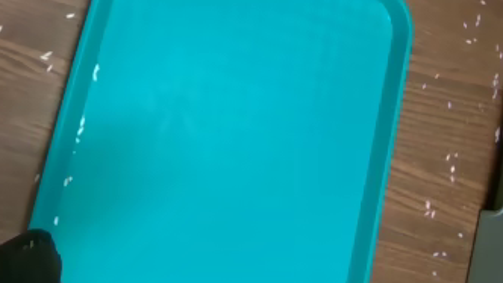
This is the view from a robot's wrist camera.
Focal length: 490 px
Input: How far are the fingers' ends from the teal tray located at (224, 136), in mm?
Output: ~346mm
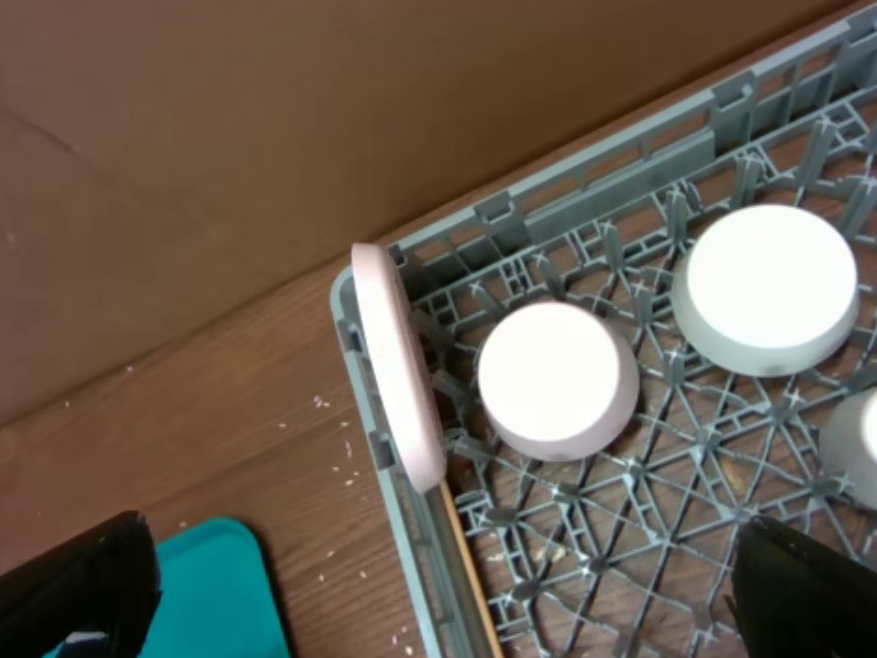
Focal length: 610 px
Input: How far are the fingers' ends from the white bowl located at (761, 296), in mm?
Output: ~353mm
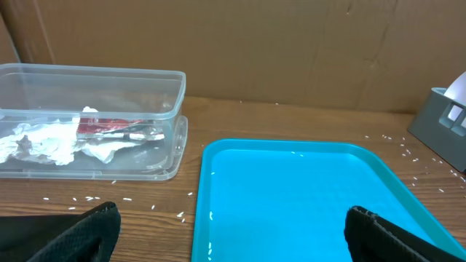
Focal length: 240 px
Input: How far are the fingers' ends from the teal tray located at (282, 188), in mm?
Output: ~263mm
